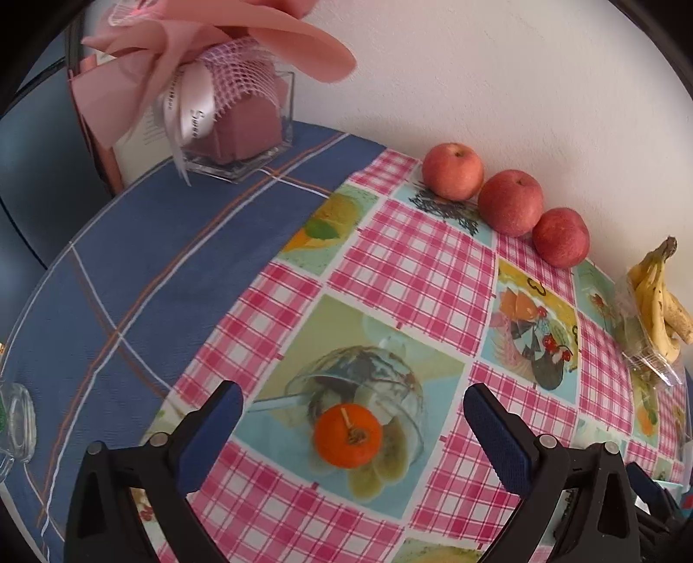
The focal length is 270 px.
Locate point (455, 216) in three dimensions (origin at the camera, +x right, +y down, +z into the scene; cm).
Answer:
(11.3, -9.5, 26.0)

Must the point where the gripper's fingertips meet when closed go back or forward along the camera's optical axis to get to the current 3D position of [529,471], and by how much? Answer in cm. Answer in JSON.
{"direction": "back", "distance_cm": 7.7}

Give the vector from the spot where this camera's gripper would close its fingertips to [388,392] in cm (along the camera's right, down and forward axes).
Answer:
(2.4, 2.0, 3.0)

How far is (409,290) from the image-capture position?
0.652 ft

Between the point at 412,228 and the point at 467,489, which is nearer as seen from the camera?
the point at 467,489

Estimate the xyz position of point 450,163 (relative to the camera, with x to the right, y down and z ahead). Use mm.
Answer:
(105, -151, 240)

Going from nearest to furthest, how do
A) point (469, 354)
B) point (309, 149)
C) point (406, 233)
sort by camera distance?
point (469, 354), point (406, 233), point (309, 149)

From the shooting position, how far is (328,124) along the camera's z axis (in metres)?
0.34

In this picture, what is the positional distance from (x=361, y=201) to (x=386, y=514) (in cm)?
25.7

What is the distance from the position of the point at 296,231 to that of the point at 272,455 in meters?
0.17

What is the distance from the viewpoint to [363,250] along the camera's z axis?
21.4cm

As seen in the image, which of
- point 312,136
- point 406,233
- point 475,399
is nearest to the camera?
point 475,399

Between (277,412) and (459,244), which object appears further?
(459,244)

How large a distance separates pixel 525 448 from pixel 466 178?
26.4 cm

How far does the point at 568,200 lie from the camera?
250 mm

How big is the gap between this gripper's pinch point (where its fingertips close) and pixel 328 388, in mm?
35

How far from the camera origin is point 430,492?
130 mm

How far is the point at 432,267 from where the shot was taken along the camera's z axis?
21.2 cm

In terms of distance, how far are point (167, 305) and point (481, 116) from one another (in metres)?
0.39

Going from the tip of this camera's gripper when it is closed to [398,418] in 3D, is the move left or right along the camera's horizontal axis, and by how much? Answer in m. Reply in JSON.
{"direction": "right", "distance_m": 0.030}

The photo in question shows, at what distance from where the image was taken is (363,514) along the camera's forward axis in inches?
4.72

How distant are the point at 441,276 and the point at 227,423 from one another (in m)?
0.18

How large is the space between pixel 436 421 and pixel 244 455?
0.12 metres

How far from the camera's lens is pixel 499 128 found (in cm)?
24.1

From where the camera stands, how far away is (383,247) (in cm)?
21.7

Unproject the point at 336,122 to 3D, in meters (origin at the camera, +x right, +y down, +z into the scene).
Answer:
(-0.022, -0.278, 0.337)

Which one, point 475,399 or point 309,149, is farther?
point 309,149
